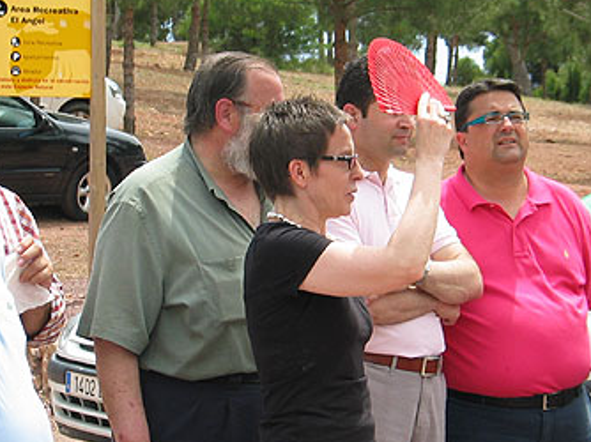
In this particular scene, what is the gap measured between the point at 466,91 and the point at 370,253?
51.6 inches

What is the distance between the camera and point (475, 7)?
24.8 metres

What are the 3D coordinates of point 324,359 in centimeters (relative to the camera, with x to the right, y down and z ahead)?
(7, 34, 332)

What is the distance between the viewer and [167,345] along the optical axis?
367 centimetres

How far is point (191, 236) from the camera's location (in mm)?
3693

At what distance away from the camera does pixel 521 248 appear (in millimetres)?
4176

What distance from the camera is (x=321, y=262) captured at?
10.7ft

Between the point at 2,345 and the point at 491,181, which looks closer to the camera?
the point at 2,345

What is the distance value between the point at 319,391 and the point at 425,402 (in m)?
0.71

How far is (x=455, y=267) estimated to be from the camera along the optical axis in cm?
392

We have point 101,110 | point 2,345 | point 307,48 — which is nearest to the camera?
point 2,345

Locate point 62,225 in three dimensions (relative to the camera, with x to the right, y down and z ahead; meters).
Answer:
(-2.85, 0.06, 16.58)

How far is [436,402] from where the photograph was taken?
3.97 m

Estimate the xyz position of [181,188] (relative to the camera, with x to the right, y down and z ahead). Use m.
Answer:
(-0.32, -0.09, 3.77)

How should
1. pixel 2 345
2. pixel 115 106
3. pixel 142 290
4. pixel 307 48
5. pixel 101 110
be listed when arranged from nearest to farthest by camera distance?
pixel 2 345 → pixel 142 290 → pixel 101 110 → pixel 115 106 → pixel 307 48

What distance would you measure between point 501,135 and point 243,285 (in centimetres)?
115

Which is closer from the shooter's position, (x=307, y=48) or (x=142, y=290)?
(x=142, y=290)

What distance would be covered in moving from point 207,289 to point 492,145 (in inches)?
43.9

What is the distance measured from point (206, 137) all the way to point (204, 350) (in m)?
0.62

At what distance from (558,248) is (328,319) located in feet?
3.86

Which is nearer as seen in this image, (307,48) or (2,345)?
(2,345)

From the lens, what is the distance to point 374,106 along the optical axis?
13.5ft

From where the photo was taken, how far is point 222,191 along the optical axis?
12.5ft
